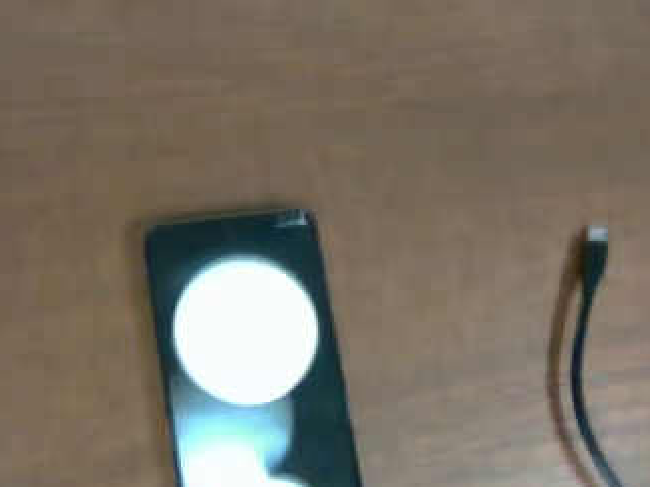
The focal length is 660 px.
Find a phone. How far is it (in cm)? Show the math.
Pixel: (248, 345)
Opposite edges: (172, 442), (348, 417)
Apparent size = √((348 - 172)² + (442 - 417)²) = 178 px
True size ≈ 6.9 cm
Distance = focal length · true size / apparent size = 660 · 6.9 / 178 = 25.6 cm
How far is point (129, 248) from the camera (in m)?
0.266
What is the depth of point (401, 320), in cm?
27.8
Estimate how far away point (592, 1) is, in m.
0.323
